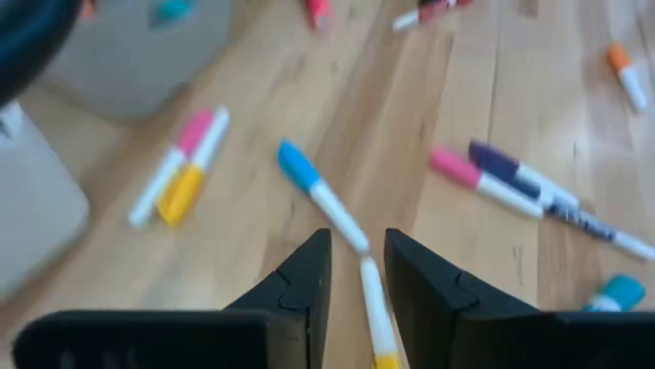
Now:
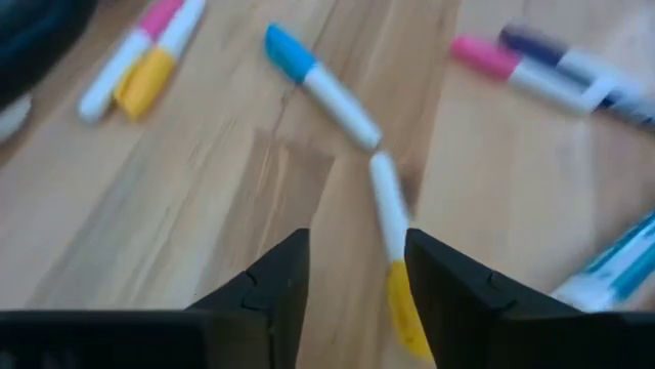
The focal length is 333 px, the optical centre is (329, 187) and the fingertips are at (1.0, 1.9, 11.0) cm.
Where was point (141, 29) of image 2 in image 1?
[177, 148]
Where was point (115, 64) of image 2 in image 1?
[156, 179]
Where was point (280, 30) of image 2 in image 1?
[290, 145]
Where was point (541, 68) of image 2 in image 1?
[501, 179]
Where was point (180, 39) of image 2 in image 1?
[208, 155]
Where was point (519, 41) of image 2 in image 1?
[483, 156]
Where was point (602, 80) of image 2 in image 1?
[545, 191]
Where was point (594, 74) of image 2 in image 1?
[541, 186]
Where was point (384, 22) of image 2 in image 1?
[374, 136]
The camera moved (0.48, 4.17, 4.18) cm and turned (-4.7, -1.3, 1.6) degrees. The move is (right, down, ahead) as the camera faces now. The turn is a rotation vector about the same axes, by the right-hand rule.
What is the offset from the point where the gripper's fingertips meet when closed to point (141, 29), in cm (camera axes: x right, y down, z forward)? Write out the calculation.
In image 1: (177, 148)
Lens distortion: small
Corrected for the turn = (177, 148) rotated by (4.7, 1.3, -1.6) degrees = (183, 125)
Shift in y = 125 - 29 = 96 px
Pixels from centre = 125 - 187 = -62 px
Depth = (focal length * move down - pixels from centre * move ahead) / shift = (333 * 4.17 - (-62) * 4.18) / 96 = (1388.61 - (-259.16)) / 96 = 1647.77 / 96 = 17.2 cm
Right of the camera ~ -9.9 cm
Down from the camera ~ -8.3 cm
From the fingertips = (right, down, depth) - fingertips = (-9.9, -8.3, 17.2) - (1.0, 1.9, 11.0) = (-10.9, -10.2, 6.2) cm
Between the fingers? no
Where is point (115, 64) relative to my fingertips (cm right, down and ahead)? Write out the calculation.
In image 1: (156, 179)
Lens distortion: small
Corrected for the turn = (156, 179) rotated by (4.7, 1.3, -1.6) degrees = (164, 157)
Shift in y = 157 - 64 = 93 px
Pixels from centre = 157 - 187 = -30 px
Depth = (focal length * move down - pixels from centre * move ahead) / shift = (333 * 4.17 - (-30) * 4.18) / 93 = (1388.61 - (-125.4)) / 93 = 1514.01 / 93 = 16.3 cm
Right of the camera ~ -10.7 cm
Down from the camera ~ -6.1 cm
From the fingertips = (right, down, depth) - fingertips = (-10.7, -6.1, 16.3) - (1.0, 1.9, 11.0) = (-11.7, -8.0, 5.3) cm
Between the fingers? no
